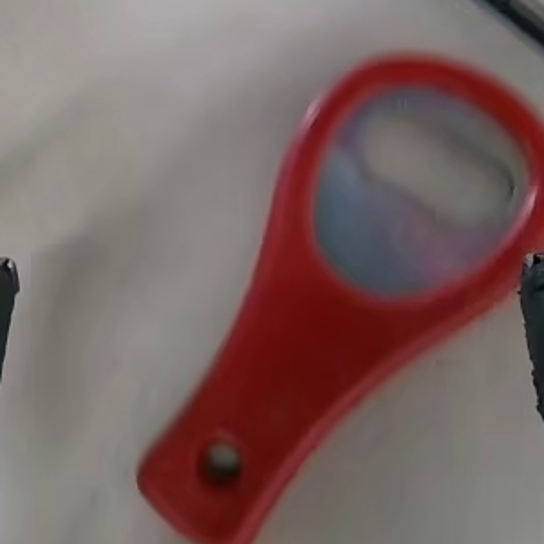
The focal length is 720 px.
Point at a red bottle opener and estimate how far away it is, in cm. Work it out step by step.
Location: (423, 179)
Edge pixels: (146, 454), (516, 98)
Size in pixels = √((516 - 146)² + (454 - 98)²) = 513 px
True size ≈ 9.4 cm
Distance from the camera = focal length × true size / size in pixels = 720 × 9.4 / 513 = 13.2 cm
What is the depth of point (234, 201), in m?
0.130
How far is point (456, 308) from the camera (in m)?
0.117
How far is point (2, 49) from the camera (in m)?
0.150
